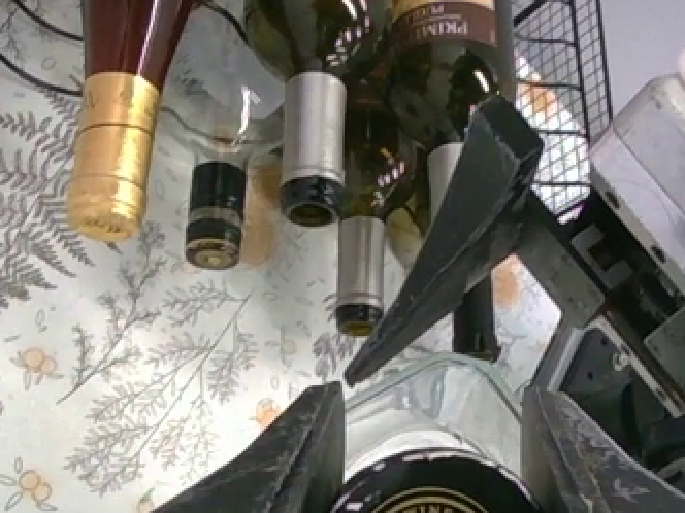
The spot at pixel <81, 509> nearer to the lens than the spot at pixel <91, 231>? (Y/N) -> N
Find the depth of the spot at pixel <38, 450>. [centimetres] -> about 44.8 cm
I need to know if the spot at pixel <584, 60> is closer than 50 cm to the camera. (Y/N) -> N
How do the spot at pixel <89, 456> and the spot at pixel <170, 23> compare, which is closer to the camera? -> the spot at pixel <170, 23>
How far apart are the spot at pixel <584, 60> and the spot at pixel <104, 13> in real space, point to point, in centimetres? -> about 52.1 cm
Give me the depth of the spot at pixel <104, 13>. [centimetres] -> about 38.5 cm
